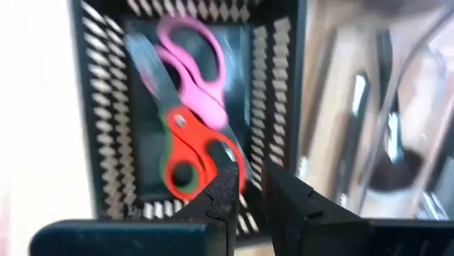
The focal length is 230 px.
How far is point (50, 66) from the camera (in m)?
0.140
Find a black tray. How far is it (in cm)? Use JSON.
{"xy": [273, 18], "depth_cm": 13.6}
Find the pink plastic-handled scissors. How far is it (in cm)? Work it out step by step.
Pixel: (201, 91)
Edges: (172, 17), (227, 124)
Size in the image = √((227 - 172)² + (124 - 17)²) = 120 px
Actual size ≈ 7.9 cm
Distance = focal length × actual size / size in the image = 230 × 7.9 / 120 = 15.1 cm
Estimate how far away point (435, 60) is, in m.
0.216
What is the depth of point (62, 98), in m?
0.145
